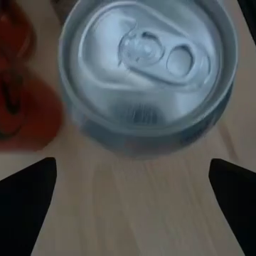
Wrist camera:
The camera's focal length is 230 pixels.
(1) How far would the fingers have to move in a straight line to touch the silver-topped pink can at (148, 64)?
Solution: It's 0.052 metres.
